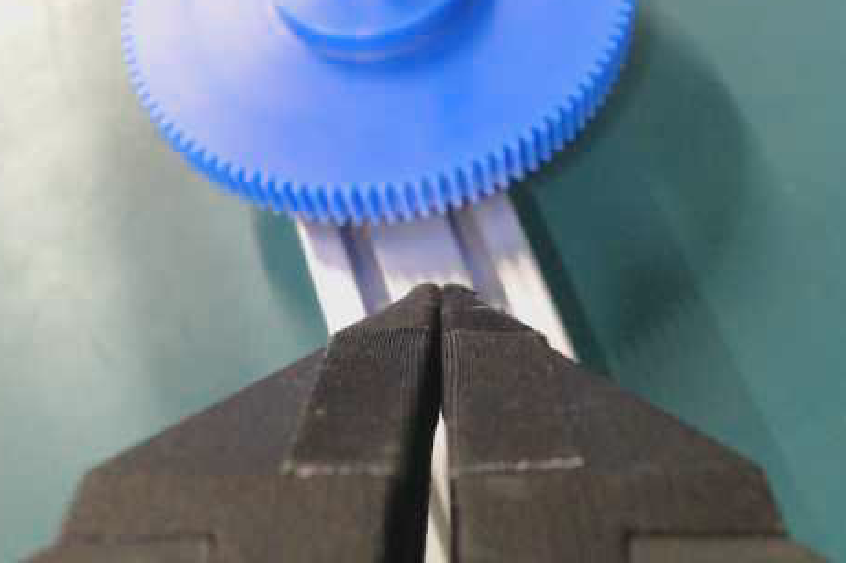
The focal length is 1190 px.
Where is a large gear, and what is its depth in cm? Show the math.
Position in the image: (336, 90)
Endpoints: (123, 26), (632, 26)
Size in the image = 632 - 123 = 509 px
True size ≈ 14.5 cm
Depth = focal length · true size / size in the image = 1190 · 14.5 / 509 = 33.9 cm
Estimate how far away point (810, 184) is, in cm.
34.7
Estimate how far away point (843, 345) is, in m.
0.322
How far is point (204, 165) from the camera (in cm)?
31.9
